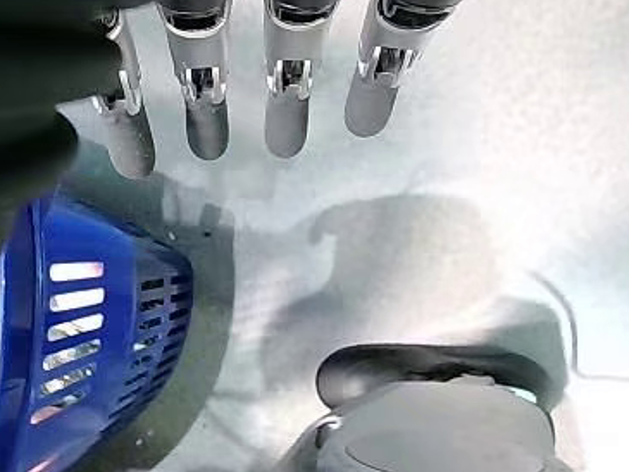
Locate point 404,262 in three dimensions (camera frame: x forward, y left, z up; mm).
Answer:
(545, -84, -27)

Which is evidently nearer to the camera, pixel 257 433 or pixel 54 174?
pixel 54 174

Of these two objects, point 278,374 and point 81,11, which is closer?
point 81,11

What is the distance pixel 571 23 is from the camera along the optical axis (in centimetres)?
54.3

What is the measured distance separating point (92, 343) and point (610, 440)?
46.4 cm

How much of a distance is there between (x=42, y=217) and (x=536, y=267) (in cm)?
44.4

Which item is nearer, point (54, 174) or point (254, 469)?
point (54, 174)

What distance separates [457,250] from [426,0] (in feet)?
1.433

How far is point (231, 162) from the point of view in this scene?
0.571m

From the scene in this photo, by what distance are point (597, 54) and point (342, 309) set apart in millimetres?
317

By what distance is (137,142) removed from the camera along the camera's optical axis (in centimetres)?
19.1

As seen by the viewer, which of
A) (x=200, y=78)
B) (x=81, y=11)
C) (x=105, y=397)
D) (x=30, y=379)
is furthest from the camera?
(x=105, y=397)

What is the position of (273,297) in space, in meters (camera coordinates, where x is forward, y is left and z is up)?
(0.558, 0.043, -0.063)

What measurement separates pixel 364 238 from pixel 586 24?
0.872 feet

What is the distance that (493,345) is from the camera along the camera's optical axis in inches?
21.00

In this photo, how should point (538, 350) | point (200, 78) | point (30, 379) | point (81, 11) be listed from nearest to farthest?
1. point (81, 11)
2. point (200, 78)
3. point (30, 379)
4. point (538, 350)

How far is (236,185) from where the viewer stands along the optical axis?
569 mm

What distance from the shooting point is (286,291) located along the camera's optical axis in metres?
0.556

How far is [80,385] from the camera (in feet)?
1.069

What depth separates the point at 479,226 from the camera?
0.539m

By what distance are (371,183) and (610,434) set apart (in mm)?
313

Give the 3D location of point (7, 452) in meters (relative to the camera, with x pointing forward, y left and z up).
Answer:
(0.215, 0.132, -0.093)

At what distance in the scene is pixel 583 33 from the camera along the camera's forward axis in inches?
21.33
